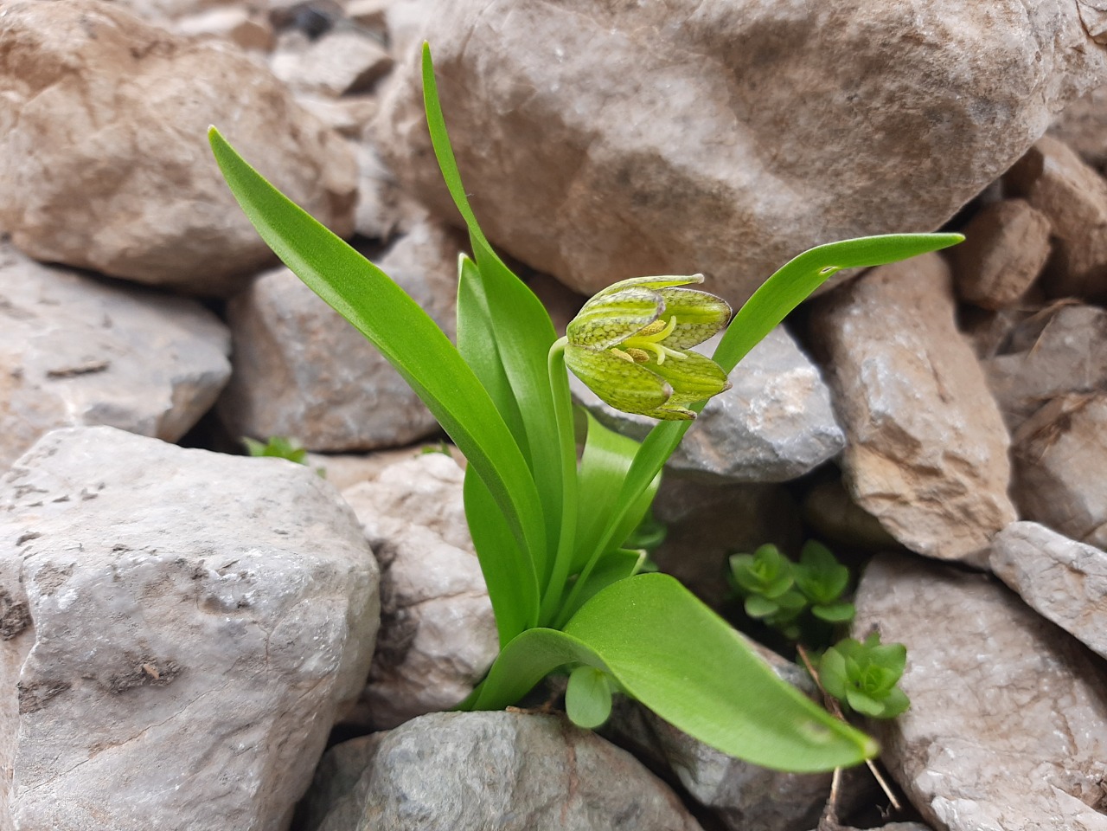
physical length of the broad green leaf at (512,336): 122 mm
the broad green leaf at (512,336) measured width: 18 mm
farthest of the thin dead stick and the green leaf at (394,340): the thin dead stick
